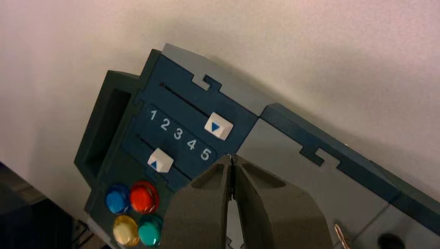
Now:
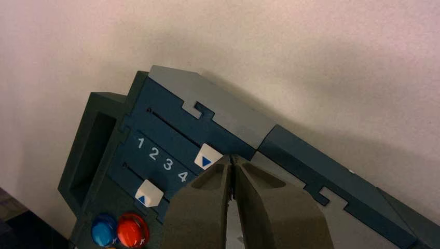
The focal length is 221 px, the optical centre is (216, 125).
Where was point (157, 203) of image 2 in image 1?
[167, 169]
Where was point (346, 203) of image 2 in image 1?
[339, 162]
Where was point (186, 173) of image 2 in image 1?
[194, 141]
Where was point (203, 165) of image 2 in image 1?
[213, 130]
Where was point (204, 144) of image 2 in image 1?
[213, 113]
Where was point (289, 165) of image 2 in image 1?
[288, 130]
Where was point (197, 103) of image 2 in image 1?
[206, 76]
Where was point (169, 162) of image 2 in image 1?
[179, 132]
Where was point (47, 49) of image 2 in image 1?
[63, 38]
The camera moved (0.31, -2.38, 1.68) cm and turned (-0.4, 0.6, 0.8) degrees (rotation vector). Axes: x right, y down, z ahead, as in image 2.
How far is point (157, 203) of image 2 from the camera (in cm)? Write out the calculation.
Same point in image 1: (167, 169)
Lens distortion: small
Without the rotation = (167, 169) rotated by (0.4, -0.6, -0.8) degrees = (165, 168)
Disparity in y = 168 - 203 = -35 px
Pixels from centre = 168 - 125 = 43 px
Depth = (focal length × move down - pixels from centre × move ahead) / disparity = (221 × (-2.38) - 43 × 1.68) / (-35) = (-525.98 - 72.24) / (-35) = -598.22 / (-35) = 17.1 cm
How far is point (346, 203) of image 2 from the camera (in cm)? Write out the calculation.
Same point in image 1: (339, 162)
Lens distortion: small
Without the rotation = (339, 162) rotated by (0.4, -0.6, -0.8) degrees = (336, 159)
Disparity in y = 159 - 203 = -44 px
Pixels from centre = 159 - 125 = 34 px
Depth = (focal length × move down - pixels from centre × move ahead) / disparity = (221 × (-2.38) - 34 × 1.68) / (-44) = (-525.98 - 57.12) / (-44) = -583.1 / (-44) = 13.3 cm
